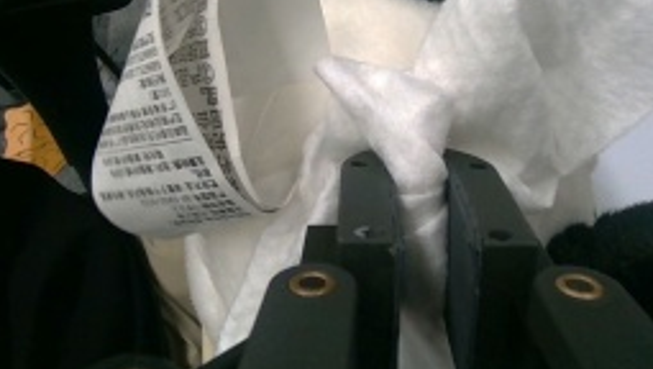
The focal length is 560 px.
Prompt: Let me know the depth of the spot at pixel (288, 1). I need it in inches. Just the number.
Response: 5.0

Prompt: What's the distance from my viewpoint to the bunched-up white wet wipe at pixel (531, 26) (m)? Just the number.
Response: 0.097

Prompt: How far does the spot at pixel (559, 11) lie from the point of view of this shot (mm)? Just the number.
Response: 98

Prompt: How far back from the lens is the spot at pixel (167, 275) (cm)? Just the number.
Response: 44.8

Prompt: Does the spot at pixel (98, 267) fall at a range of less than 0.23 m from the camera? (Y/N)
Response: N.

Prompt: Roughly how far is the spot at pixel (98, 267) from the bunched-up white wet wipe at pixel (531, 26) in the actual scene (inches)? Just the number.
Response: 15.2

